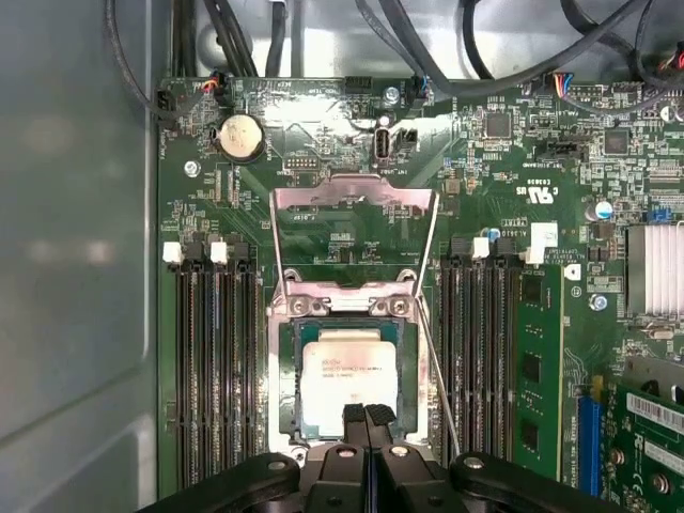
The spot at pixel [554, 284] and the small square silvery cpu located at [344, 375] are 98 mm apart.
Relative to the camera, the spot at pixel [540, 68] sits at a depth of 194 mm.
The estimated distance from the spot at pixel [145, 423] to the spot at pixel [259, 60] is 186 mm.
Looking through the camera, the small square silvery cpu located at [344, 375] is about 194 mm away.
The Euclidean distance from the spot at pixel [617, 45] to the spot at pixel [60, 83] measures 237 mm.
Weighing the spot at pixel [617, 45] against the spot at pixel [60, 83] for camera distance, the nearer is the spot at pixel [60, 83].
